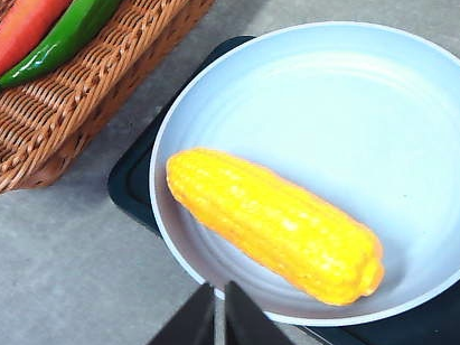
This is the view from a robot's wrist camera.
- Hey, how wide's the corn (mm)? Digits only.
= 44
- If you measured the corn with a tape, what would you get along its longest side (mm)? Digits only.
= 131
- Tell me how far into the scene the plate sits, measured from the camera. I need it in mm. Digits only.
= 317
